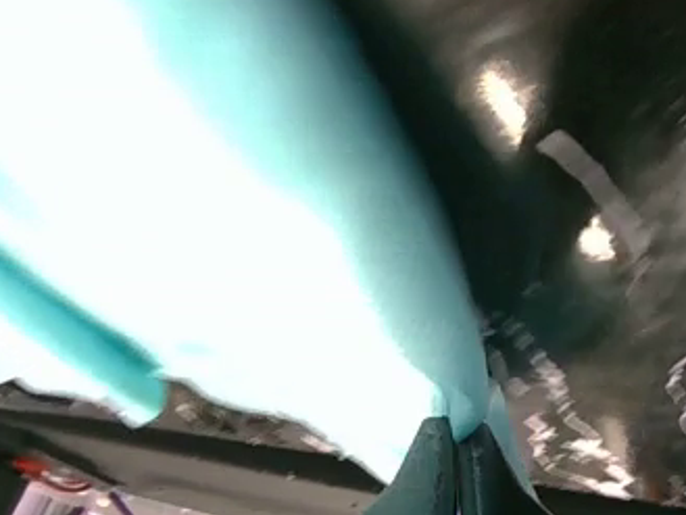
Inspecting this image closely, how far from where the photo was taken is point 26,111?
0.129 meters

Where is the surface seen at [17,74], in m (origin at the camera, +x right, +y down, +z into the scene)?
(-0.043, -0.025, 0.120)

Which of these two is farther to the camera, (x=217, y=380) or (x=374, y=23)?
(x=217, y=380)

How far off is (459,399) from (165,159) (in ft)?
0.199

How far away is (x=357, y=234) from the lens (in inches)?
4.58

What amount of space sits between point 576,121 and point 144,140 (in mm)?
60

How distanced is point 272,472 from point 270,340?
0.192 meters

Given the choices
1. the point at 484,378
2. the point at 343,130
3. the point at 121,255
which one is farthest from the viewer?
the point at 121,255

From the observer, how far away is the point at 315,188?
0.111 metres

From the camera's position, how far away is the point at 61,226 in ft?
0.539

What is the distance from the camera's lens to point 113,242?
15.9cm

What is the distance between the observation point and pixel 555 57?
8.5 cm

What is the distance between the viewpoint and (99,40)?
0.343 ft

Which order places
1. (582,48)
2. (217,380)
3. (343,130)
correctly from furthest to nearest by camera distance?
(217,380), (343,130), (582,48)

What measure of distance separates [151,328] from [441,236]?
10.2 centimetres

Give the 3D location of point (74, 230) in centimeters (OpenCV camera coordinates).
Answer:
(-5.0, -0.5, 16.3)

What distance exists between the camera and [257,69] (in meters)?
0.098

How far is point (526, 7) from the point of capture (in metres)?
0.082

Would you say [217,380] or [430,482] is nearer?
[430,482]

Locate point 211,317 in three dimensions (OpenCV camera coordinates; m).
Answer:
(-0.026, 0.013, 0.174)

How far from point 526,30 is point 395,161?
29mm

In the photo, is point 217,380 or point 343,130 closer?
point 343,130

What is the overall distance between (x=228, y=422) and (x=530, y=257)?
0.194 m
